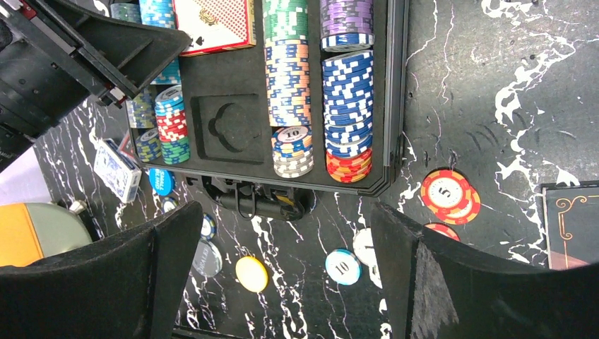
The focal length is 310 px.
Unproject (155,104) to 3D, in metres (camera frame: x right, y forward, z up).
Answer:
(-0.159, 0.333, 0.075)

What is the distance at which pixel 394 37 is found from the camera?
0.704 feet

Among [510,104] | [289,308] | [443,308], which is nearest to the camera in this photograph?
[443,308]

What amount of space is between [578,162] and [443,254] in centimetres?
21.8

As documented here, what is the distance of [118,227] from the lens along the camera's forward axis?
0.564 m

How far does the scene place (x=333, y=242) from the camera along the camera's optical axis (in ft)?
1.114

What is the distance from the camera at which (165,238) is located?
109 mm

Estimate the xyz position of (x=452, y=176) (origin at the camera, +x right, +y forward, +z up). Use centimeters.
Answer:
(12.9, 25.8, -0.3)

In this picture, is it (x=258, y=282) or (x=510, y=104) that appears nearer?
(x=510, y=104)

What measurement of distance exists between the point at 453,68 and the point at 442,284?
0.722 ft

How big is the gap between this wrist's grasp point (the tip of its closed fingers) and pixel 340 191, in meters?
0.120

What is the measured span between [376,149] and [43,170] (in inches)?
29.89

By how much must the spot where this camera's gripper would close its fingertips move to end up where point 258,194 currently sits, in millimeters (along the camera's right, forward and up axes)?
(-40, 202, -7)

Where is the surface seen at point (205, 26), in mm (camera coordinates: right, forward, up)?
(-86, 279, 134)

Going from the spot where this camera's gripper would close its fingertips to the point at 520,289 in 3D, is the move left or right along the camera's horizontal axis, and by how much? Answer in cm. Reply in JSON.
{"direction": "right", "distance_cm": 4.4}

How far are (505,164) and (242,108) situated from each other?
0.242 meters

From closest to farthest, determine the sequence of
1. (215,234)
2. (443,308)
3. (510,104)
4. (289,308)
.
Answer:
(443,308) → (510,104) → (289,308) → (215,234)

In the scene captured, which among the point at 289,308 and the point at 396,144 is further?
the point at 289,308

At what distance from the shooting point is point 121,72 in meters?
0.253

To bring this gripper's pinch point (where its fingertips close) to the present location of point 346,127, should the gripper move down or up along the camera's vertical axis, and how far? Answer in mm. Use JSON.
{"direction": "up", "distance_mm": 52}

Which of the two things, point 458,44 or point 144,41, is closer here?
point 458,44

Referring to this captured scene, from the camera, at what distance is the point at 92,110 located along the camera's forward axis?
51.3 cm

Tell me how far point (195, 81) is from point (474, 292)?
311 millimetres

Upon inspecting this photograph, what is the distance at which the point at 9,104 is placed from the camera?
212 mm

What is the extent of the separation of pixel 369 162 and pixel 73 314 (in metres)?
0.210

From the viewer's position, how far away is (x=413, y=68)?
258 millimetres

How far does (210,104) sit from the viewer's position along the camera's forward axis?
32.3 cm
